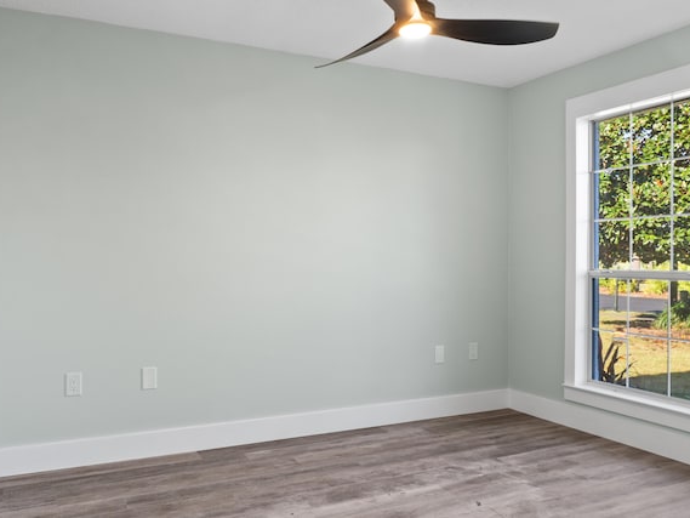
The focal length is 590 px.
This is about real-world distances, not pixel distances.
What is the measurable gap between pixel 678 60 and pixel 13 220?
3861mm

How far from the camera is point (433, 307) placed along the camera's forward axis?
4.41m

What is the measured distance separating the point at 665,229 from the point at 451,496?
212 centimetres

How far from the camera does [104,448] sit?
331 centimetres

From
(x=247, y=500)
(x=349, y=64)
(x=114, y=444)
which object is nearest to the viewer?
(x=247, y=500)

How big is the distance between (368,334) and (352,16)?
2076 mm

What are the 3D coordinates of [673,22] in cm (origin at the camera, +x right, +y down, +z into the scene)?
(186, -134, 336)

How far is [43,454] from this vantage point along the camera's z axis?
316 centimetres

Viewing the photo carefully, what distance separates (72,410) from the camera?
3.24 m

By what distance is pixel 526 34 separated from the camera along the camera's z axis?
2480 mm

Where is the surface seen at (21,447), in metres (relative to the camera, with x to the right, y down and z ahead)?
(-1.74, 1.01, 3.12)

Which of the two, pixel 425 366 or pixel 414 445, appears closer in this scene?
pixel 414 445

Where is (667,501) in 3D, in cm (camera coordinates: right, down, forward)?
(157, 118, 289)

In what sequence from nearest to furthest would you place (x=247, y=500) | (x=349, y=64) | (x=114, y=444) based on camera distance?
(x=247, y=500), (x=114, y=444), (x=349, y=64)

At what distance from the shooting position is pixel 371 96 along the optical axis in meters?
4.16

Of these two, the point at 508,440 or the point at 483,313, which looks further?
the point at 483,313

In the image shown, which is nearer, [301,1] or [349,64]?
[301,1]

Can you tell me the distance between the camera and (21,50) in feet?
10.3

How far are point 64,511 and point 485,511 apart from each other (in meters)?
1.95

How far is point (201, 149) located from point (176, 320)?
105cm

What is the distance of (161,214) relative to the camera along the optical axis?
3479 millimetres

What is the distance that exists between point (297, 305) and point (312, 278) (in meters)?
0.21

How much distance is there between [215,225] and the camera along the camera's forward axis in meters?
3.63
